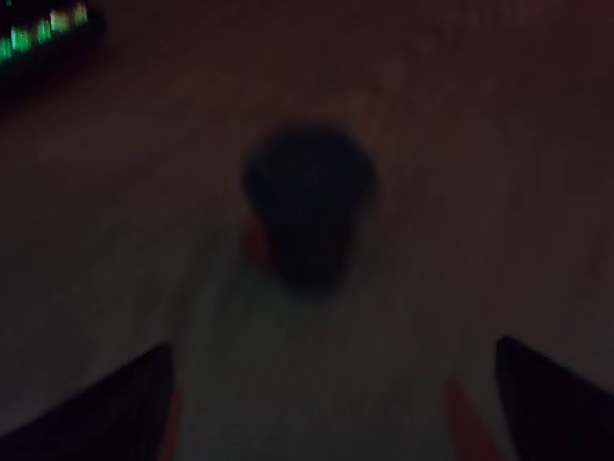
30cm — is the surface at <362, 322> closer than that to the camera? Reply YES or NO.
YES
What's the range from the camera to the surface at <243, 159>? (in cm)
23.0cm
is the surface at <88, 236> further away than 10cm from cam
Reply YES or NO.
YES
How much deeper does the surface at <102, 145> sit in the image than the surface at <43, 293>? (in cm)
5.6cm
Would you say the surface at <182, 253> lies more than 9cm from where the camera is? Reply YES or NO.
YES
Say how far the surface at <243, 159> is from the surface at <46, 341>. (in cm)
9.5cm
Check whether the distance from the camera to the surface at <46, 341> is below 20cm. Reply YES or NO.
YES
